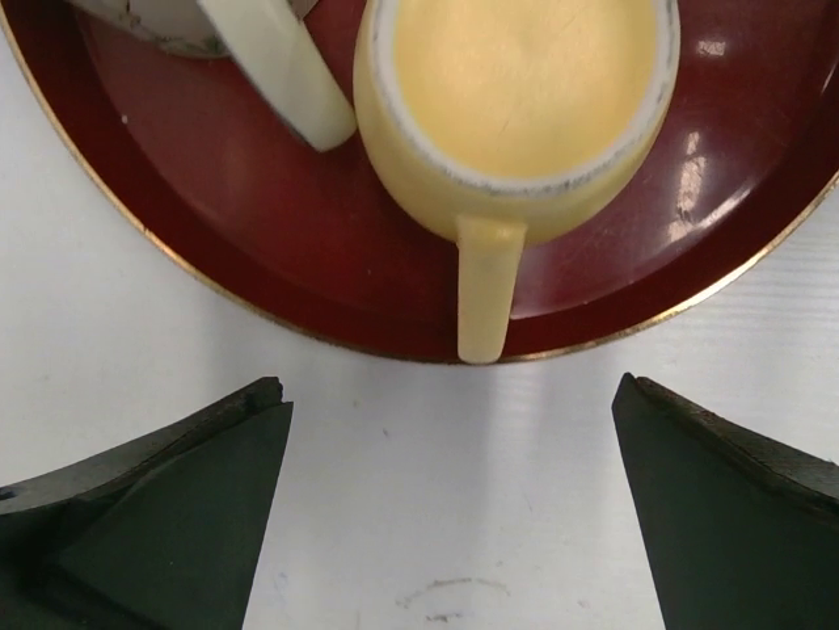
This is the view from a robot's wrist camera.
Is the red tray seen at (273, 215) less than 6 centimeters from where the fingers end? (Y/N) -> N
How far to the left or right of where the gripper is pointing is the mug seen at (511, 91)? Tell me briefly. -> Estimate: 1.0 centimeters to the right.
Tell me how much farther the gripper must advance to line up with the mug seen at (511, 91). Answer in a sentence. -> It's 1.5 centimeters.
